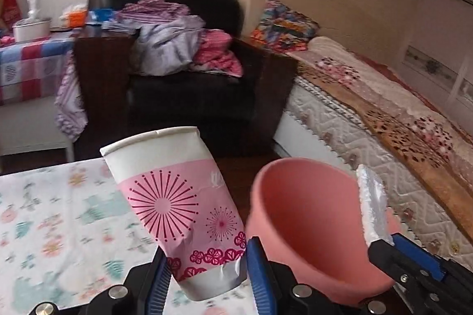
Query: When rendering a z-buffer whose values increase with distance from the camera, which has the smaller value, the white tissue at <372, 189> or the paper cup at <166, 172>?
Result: the paper cup
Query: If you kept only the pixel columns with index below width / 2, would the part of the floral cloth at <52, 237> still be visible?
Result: yes
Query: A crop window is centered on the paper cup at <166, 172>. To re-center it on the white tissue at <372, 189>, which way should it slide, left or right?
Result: right
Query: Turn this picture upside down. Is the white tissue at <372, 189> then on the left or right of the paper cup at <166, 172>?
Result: left
